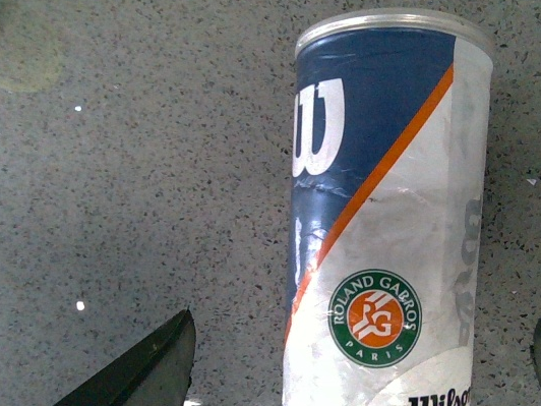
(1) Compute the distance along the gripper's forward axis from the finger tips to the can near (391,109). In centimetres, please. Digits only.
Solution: 4.7
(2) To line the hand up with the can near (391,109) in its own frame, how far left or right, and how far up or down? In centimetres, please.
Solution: right: 1.2, up: 4.2
